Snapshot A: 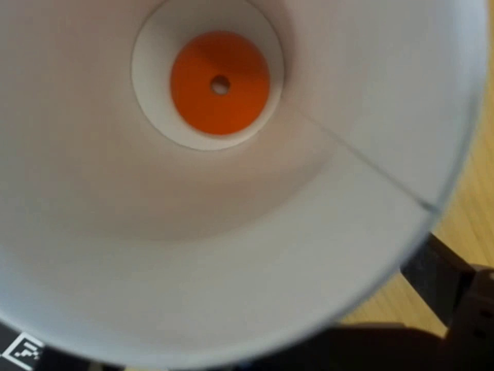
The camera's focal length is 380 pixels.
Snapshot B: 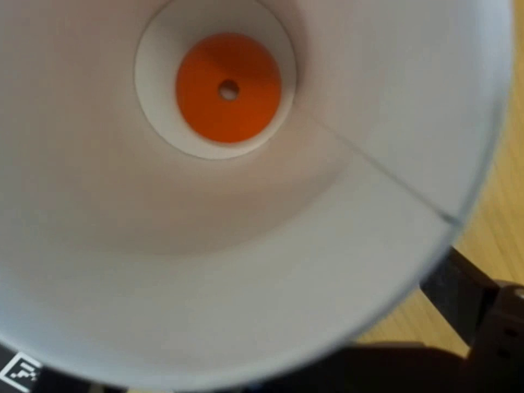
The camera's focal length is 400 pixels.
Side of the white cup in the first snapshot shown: left.
